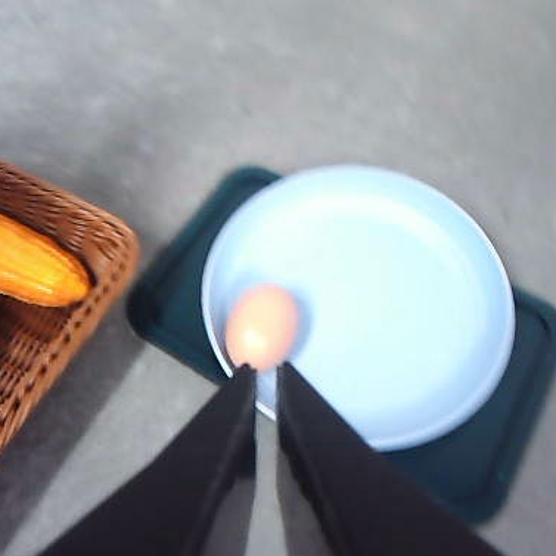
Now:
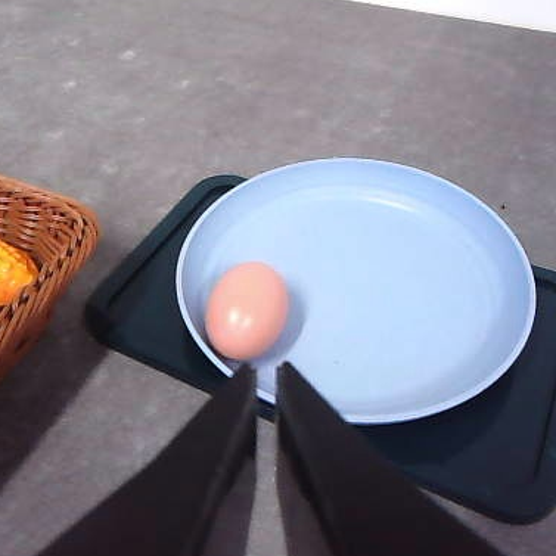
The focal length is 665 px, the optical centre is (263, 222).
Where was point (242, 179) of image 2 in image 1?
[268, 174]
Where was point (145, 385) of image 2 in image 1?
[175, 380]
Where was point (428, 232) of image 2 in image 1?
[431, 249]
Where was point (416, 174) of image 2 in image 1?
[427, 193]
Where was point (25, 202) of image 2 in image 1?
[74, 216]
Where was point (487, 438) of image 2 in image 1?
[449, 454]
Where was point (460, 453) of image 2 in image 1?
[425, 466]
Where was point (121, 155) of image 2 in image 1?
[158, 132]
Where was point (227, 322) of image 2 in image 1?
[244, 345]
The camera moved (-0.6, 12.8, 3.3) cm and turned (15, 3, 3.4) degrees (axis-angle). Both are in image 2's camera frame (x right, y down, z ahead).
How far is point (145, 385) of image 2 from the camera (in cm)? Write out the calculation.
Match in image 1: (175, 380)
Lens distortion: small
With the camera's turn undone = (175, 380) rotated by (-15, -3, -3.4) degrees = (144, 590)
Shift in y = 590 − 385 = 205 px
Pixels from centre = 590 − 222 = 368 px
Depth = (focal length × move down − pixels from centre × move ahead) ÷ shift = (665 × 12.8 − 368 × 3.3) ÷ 205 = (8512 − 1214.4) ÷ 205 = 7297.6 ÷ 205 = 35.6 cm
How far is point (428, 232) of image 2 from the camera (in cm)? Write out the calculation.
Match in image 1: (431, 249)
Lens distortion: small
With the camera's turn undone = (431, 249) rotated by (-15, -3, -3.4) degrees = (407, 418)
Shift in y = 418 − 232 = 186 px
Pixels from centre = 418 − 222 = 196 px
Depth = (focal length × move down − pixels from centre × move ahead) ÷ shift = (665 × 12.8 − 196 × 3.3) ÷ 186 = (8512 − 646.8) ÷ 186 = 7865.2 ÷ 186 = 42.3 cm
